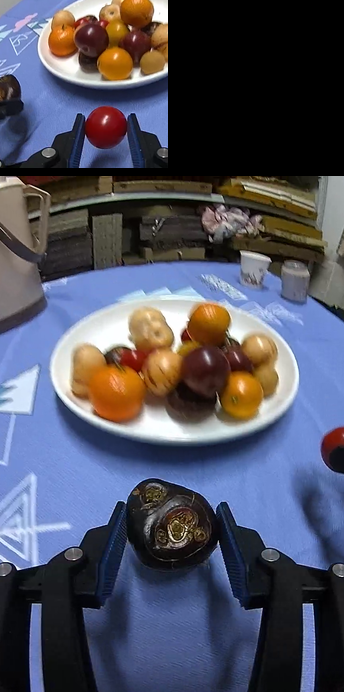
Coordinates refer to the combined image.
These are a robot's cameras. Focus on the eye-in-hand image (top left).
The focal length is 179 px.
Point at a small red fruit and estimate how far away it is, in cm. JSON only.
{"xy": [105, 128], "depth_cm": 11.2}
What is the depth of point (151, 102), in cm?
19.3
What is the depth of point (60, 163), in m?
0.074
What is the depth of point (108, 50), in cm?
19.9
